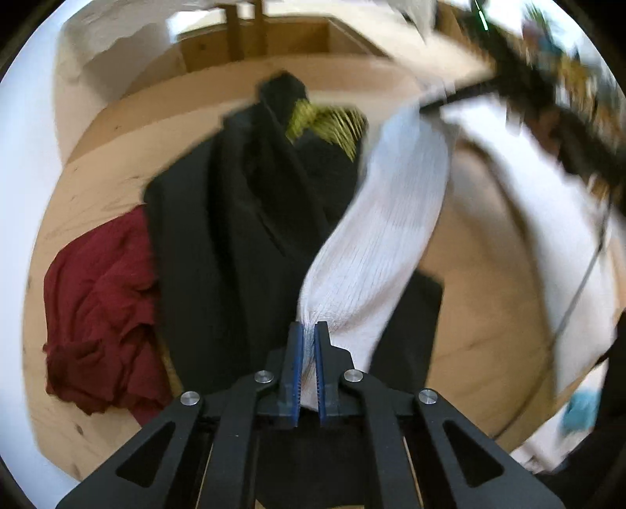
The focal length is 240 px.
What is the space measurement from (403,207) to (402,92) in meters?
0.285

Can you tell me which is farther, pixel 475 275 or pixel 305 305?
pixel 475 275

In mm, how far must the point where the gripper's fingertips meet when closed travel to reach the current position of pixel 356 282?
45

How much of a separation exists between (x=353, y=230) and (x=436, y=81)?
46.8 cm

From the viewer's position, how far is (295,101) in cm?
24.7

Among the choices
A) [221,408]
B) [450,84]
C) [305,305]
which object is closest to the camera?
[221,408]

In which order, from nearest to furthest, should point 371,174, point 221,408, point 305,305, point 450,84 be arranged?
1. point 221,408
2. point 305,305
3. point 371,174
4. point 450,84

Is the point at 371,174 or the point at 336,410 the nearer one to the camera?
the point at 336,410

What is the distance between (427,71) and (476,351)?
0.557 meters

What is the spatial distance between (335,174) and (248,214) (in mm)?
91

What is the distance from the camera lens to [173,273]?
0.536 feet

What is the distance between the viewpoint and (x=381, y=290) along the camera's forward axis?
0.531 feet

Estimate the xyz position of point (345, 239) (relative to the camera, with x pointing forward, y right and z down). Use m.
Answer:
(0.164, 0.024, -0.017)

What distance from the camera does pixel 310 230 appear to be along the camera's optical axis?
0.188 meters

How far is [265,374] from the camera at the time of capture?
8.1 cm

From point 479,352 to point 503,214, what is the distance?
178mm

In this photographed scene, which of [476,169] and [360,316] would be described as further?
[476,169]

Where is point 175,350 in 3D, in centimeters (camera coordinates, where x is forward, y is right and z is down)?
(14.5, -9.6, 6.1)

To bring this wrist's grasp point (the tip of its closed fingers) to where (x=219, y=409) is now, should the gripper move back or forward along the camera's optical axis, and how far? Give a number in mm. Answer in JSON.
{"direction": "back", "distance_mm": 65}

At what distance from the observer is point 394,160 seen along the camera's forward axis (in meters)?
0.206

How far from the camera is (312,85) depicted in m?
0.302

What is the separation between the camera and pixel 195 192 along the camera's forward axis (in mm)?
189

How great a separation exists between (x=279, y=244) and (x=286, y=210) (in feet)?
0.108

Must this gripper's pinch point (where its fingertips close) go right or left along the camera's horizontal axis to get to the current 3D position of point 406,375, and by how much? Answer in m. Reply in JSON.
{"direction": "right", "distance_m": 0.074}

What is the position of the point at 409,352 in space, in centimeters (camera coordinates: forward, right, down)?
(16.8, 7.7, 6.9)

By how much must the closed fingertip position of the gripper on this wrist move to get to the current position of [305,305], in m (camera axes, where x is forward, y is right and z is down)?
(0.009, -0.002, -0.011)

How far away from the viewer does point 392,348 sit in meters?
0.167
